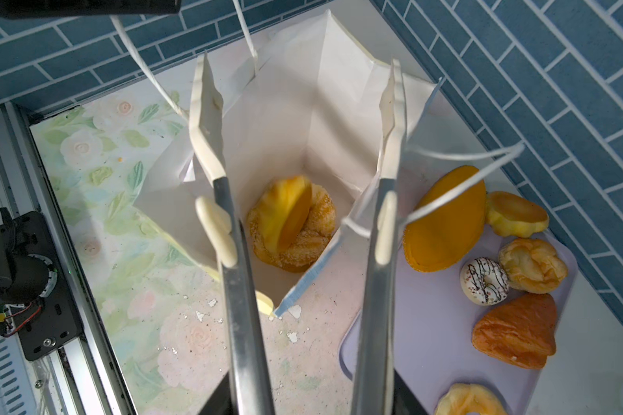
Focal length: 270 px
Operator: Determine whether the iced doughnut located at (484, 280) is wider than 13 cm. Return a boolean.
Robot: false
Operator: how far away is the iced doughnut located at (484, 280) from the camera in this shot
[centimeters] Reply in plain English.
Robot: In this image, the depth of the iced doughnut located at (484, 280) is roughly 42.0 cm.
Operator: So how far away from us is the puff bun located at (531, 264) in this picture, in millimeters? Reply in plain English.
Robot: The z-distance from the camera to the puff bun located at (531, 264) is 406 mm.
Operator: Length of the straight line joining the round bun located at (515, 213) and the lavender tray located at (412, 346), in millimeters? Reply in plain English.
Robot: From the round bun located at (515, 213) to the lavender tray located at (412, 346) it is 251 mm.
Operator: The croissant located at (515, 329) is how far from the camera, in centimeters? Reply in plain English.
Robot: The croissant located at (515, 329) sits 38.8 cm from the camera.
